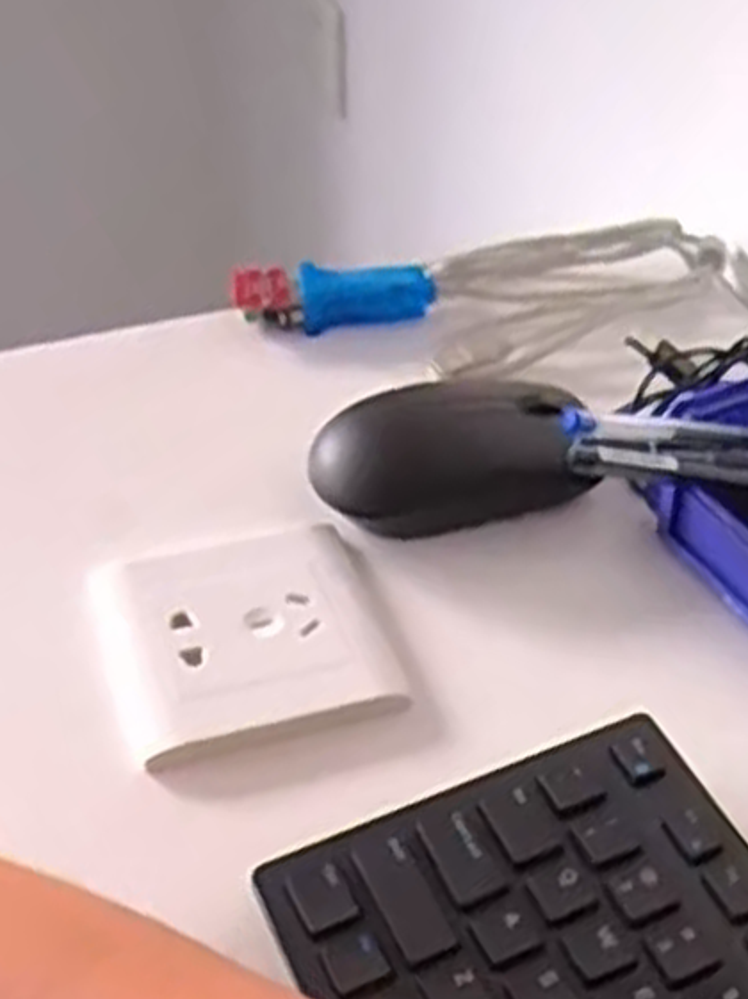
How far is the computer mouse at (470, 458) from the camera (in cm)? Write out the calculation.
Opposite edges: (306, 468), (582, 405)
Actual size ≈ 10.3 cm
Apparent size = √((582 − 306)² + (468 − 405)²) = 283 px
Focal length ≈ 1310 px
Depth = focal length × actual size / apparent size = 1310 × 10.3 / 283 = 47.7 cm
